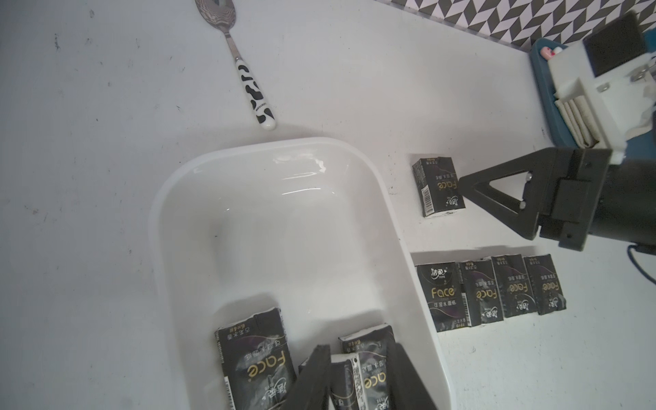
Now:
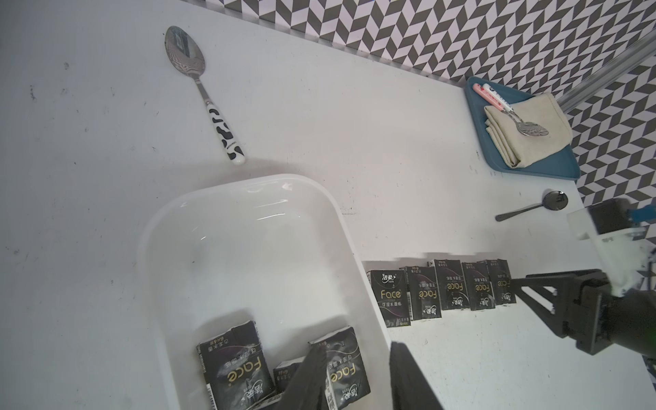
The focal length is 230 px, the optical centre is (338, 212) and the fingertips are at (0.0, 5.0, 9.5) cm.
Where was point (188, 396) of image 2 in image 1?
[203, 388]
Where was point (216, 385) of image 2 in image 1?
[234, 380]
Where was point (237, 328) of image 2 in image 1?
[260, 315]
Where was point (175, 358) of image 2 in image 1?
[191, 343]
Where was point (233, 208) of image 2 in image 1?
[261, 177]
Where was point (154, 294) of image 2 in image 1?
[166, 271]
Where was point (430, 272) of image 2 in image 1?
[486, 267]
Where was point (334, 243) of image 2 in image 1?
[375, 226]
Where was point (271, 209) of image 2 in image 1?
[303, 182]
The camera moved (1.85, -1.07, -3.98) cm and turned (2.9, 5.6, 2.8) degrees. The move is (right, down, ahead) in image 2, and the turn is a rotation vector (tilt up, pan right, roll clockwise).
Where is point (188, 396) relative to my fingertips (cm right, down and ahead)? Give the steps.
Match in image 1: (203, 388)
Lens distortion: small
Corrected for the turn = (203, 388) rotated by (-2.9, -5.6, -2.8) degrees = (174, 428)
Parallax in y = 428 - 396 = 32 px
Pixels from centre = 428 - 212 = 216 px
Depth = (focal length * move down - pixels from centre * move ahead) / parallax = (230 * (-1.07) - 216 * (-3.98)) / 32 = (-246.1 - (-859.68)) / 32 = 613.58 / 32 = 19.2 cm
Right of the camera ≈ -12.7 cm
Down from the camera ≈ 14.4 cm
Offset = (right, down, depth) - fingertips = (-12.7, 14.4, 19.2) - (0.0, 5.0, 9.5) = (-12.7, 9.4, 9.7) cm
Between the fingers? no
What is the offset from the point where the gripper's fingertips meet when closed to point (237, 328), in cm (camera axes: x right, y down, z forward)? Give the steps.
Match in image 1: (260, 315)
Lens distortion: small, but non-square pixels can throw off triangulation
Depth by eye ≈ 22.0 cm
Right of the camera ≈ -9.7 cm
Down from the camera ≈ 10.4 cm
Offset = (right, down, depth) - fingertips = (-9.7, 10.4, 22.0) - (0.0, 5.0, 9.5) = (-9.7, 5.4, 12.5) cm
Between the fingers? no
